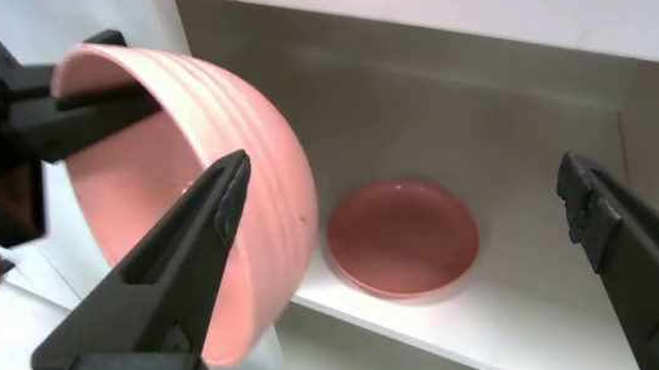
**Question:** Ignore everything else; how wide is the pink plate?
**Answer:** 6.3 in

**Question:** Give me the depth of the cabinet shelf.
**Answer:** 14.4 in

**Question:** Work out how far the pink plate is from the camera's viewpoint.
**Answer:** 17.0 in

